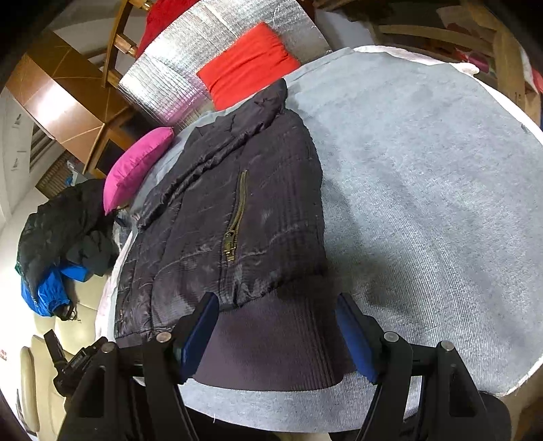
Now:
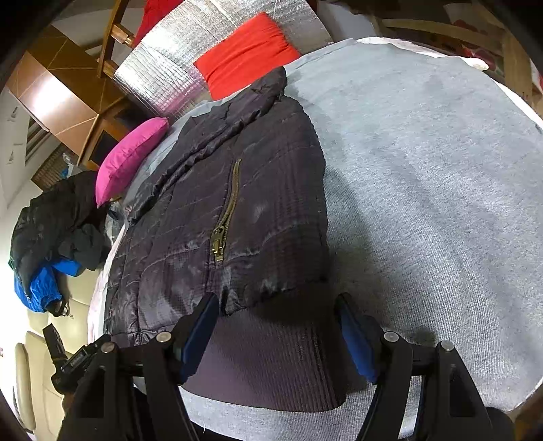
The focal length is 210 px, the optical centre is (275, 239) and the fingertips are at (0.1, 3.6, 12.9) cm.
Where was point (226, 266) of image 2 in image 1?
[237, 264]
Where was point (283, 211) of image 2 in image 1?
[286, 216]
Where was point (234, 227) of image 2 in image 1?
[243, 230]
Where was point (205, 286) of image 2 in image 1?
[218, 282]
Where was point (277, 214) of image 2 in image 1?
[281, 218]
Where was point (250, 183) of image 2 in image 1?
[257, 191]
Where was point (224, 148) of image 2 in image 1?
[231, 159]
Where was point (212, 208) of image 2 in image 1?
[222, 214]
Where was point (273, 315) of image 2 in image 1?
[278, 303]
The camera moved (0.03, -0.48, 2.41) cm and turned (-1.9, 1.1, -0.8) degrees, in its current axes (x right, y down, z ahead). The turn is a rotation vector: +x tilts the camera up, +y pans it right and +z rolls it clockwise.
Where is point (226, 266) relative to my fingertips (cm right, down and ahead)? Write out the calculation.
In image 1: (237, 264)
Lens distortion: small
Corrected for the turn = (237, 264) rotated by (1.9, -1.1, 0.8) degrees = (233, 256)
Parallax in y = 256 - 266 = -10 px
Pixels from centre = 256 - 239 = 17 px
Depth = (focal length * move down - pixels from centre * move ahead) / parallax = (210 * (-0.48) - 17 * 2.41) / (-10) = (-100.8 - 40.97) / (-10) = -141.77 / (-10) = 14.2 cm
Right of the camera = (x - centre x) * depth / focal length = (226 - 275) * 14.2 / 210 = -3.3 cm
Down from the camera = (y - centre y) * depth / focal length = (266 - 239) * 14.2 / 210 = 1.8 cm
From the fingertips = (right, down, depth) - fingertips = (-3.3, 1.8, 14.2) - (0.1, 3.6, 12.9) = (-3.4, -1.8, 1.3) cm
Would the fingertips close on that exact spot? no
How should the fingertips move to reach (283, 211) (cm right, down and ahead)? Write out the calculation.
In image 1: (286, 216)
Lens distortion: small
Corrected for the turn = (286, 216) rotated by (1.9, -1.1, 0.8) degrees = (282, 209)
Parallax in y = 209 - 211 = -2 px, too small to triangulate
Depth by eye ~ 13.6 cm
Right of the camera = (x - centre x) * depth / focal length = (283 - 275) * 13.6 / 210 = 0.5 cm
Down from the camera = (y - centre y) * depth / focal length = (211 - 239) * 13.6 / 210 = -1.8 cm
From the fingertips = (right, down, depth) - fingertips = (0.5, -1.8, 13.6) - (0.1, 3.6, 12.9) = (0.4, -5.4, 0.7) cm
Would the fingertips close on that exact spot? no
